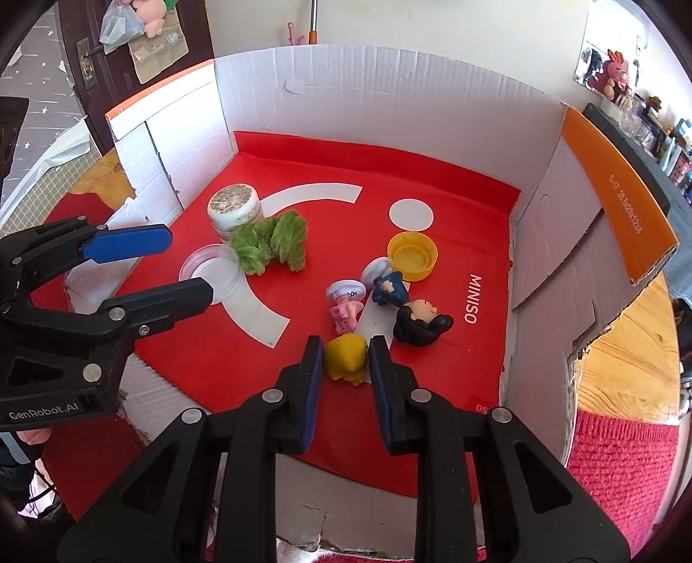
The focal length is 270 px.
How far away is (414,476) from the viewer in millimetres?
89

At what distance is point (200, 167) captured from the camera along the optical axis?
20.0 centimetres

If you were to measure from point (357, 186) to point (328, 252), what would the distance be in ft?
0.22

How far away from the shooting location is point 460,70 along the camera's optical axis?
0.388 feet

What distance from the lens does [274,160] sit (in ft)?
0.73

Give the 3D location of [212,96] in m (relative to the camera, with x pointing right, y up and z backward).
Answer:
(-0.117, 0.160, -0.176)

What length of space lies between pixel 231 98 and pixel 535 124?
24.2 cm

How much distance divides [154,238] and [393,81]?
0.18 m

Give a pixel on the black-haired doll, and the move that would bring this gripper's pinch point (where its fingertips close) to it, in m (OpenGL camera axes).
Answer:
[422, 323], offset (0.034, 0.015, 0.013)

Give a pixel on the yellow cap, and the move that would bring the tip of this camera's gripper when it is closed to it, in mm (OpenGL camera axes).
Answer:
(412, 256), offset (40, 49, -28)

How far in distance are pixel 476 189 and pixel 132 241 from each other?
0.767 ft

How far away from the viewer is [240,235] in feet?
0.47

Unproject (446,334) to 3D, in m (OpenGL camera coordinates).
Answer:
(0.055, -0.031, -0.134)

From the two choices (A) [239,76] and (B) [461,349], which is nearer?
(B) [461,349]

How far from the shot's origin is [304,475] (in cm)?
9.1

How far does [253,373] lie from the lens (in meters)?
0.12

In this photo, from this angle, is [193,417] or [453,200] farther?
[453,200]

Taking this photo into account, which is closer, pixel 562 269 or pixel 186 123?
pixel 562 269

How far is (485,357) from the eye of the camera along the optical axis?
124mm

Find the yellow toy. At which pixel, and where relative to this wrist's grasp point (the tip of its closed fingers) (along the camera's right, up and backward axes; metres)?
(346, 356), offset (0.000, 0.002, 0.018)
